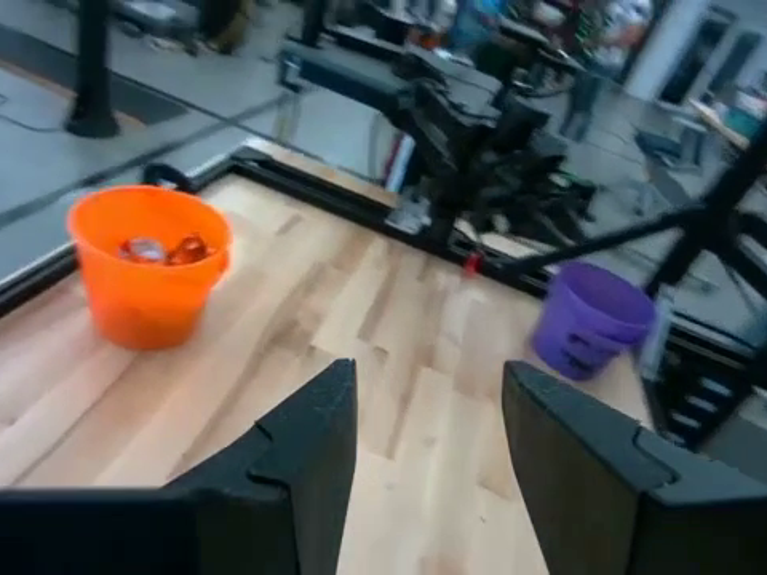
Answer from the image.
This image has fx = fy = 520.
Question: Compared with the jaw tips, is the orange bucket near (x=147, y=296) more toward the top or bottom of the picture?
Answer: top

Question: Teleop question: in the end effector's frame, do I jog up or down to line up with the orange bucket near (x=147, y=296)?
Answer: down

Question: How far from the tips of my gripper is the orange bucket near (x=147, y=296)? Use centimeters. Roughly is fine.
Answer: approx. 43 cm

